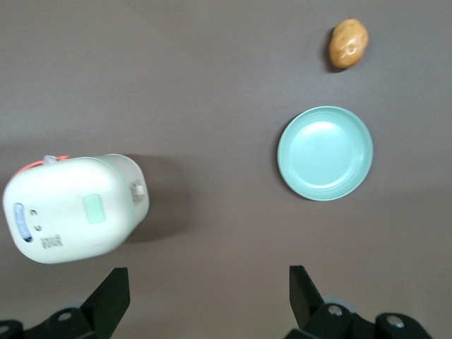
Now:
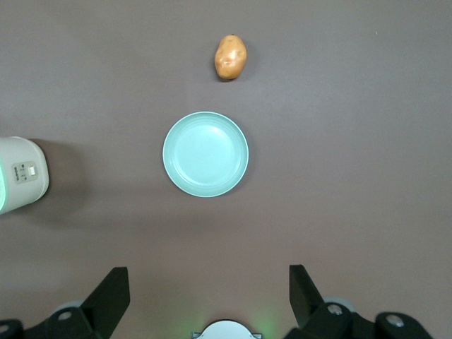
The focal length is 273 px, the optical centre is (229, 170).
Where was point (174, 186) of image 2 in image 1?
[287, 192]
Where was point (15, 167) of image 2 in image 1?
[130, 187]
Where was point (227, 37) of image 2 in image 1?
[347, 21]
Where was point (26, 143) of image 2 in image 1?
[127, 160]
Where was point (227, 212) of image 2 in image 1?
[347, 215]
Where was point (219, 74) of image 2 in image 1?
[337, 63]
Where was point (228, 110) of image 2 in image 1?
[343, 103]
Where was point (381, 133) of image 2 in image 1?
out of view
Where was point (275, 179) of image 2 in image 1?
[398, 173]
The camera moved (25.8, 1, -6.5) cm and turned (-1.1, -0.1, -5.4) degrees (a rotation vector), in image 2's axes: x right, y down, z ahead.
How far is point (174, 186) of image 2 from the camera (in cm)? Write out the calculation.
In image 1: (287, 192)
Lens distortion: small
Without the rotation = (287, 192) rotated by (1.1, 0.1, 5.4) degrees = (285, 192)
Parallax in x = 285 − 174 = 111 px
Pixels from centre = 285 − 229 = 56 px
Depth = (focal length × move right − pixels from centre × move ahead) / parallax = (273 × 25.8 − 56 × (-6.5)) / 111 = (7043.4 − (-364)) / 111 = 7407.4 / 111 = 66.7 cm
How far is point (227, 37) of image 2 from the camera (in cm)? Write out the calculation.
In image 1: (347, 21)
Lens distortion: small
Without the rotation = (347, 21) rotated by (1.1, 0.1, 5.4) degrees = (363, 26)
Parallax in x = 363 − 227 = 136 px
Pixels from centre = 363 − 229 = 134 px
Depth = (focal length × move right − pixels from centre × move ahead) / parallax = (273 × 25.8 − 134 × (-6.5)) / 136 = (7043.4 − (-871)) / 136 = 7914.4 / 136 = 58.2 cm
